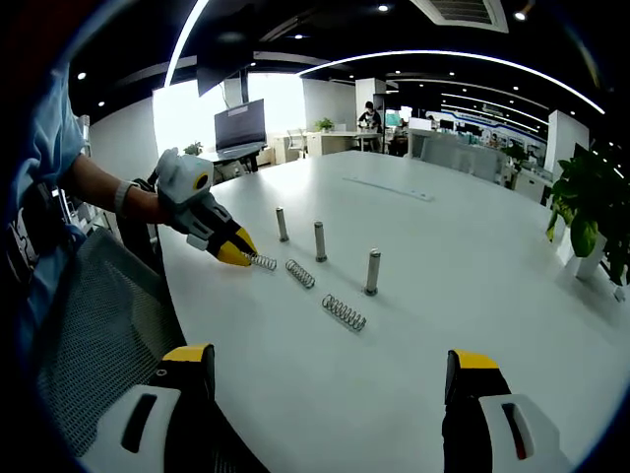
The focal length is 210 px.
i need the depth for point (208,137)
125.3 in
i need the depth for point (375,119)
141.7 in
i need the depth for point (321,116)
176.6 in
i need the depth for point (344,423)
4.9 in
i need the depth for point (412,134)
61.6 in
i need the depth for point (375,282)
9.2 in
